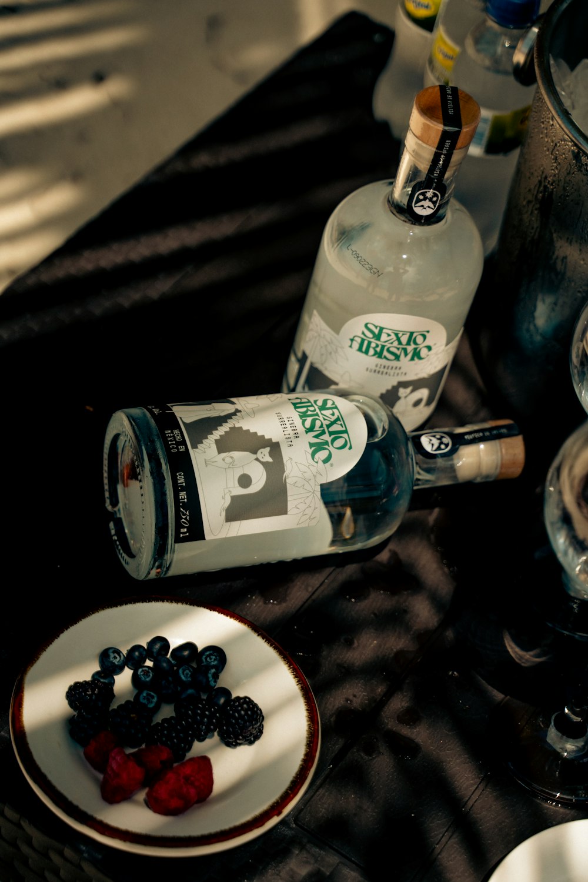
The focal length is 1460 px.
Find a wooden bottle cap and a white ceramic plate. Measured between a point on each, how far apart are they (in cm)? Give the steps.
Wooden bottle cap: pixel (434, 116), depth ≈ 75.9 cm
White ceramic plate: pixel (233, 770), depth ≈ 75.6 cm
Difference in the image plane ≈ 35.6 cm
Depth difference = 75.9 − 75.6 = 0.3 cm
Straight-line distance = √(difference in the image plane² + depth difference²) = √(35.6² + 0.3²) = 35.6 cm
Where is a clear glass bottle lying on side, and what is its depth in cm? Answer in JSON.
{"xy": [277, 476], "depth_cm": 77.9}
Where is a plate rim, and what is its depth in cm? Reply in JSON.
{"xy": [165, 841], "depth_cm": 70.3}
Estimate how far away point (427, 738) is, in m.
0.801
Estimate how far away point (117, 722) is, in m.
0.754
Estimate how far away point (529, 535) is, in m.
0.890
